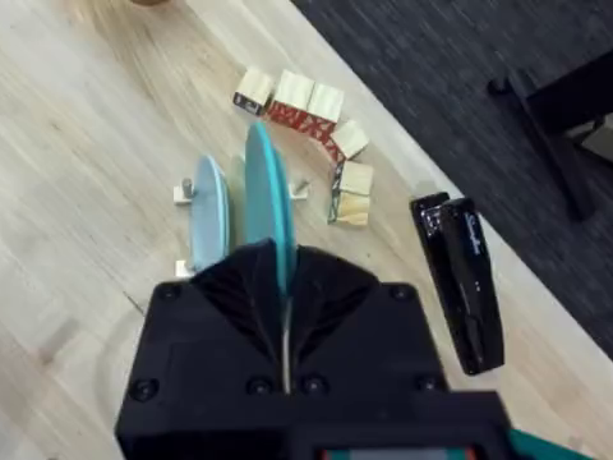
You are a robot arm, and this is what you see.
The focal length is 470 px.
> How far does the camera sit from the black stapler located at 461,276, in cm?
44.3
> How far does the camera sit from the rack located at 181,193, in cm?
42.6
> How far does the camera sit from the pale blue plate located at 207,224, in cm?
37.5
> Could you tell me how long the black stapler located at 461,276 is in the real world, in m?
0.175
